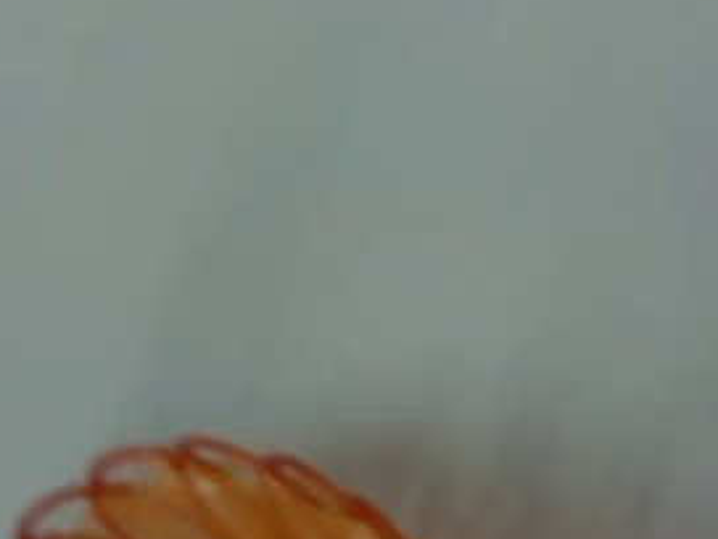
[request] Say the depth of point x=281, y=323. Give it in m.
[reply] 0.448m.
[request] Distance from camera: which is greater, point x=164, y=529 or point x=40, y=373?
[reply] Point x=40, y=373.
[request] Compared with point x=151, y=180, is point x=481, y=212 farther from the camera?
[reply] No.
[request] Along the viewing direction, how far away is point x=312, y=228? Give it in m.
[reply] 0.454m.
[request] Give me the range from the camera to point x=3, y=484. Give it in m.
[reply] 0.505m.
